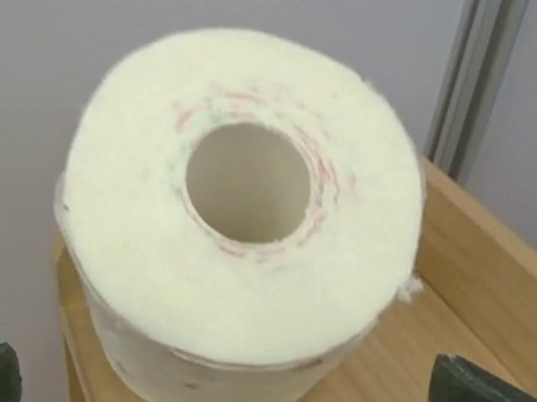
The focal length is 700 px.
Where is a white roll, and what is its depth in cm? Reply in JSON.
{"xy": [239, 190], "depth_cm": 22.5}
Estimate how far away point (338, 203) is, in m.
0.20
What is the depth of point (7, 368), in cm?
14.4
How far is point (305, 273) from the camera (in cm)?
19.5
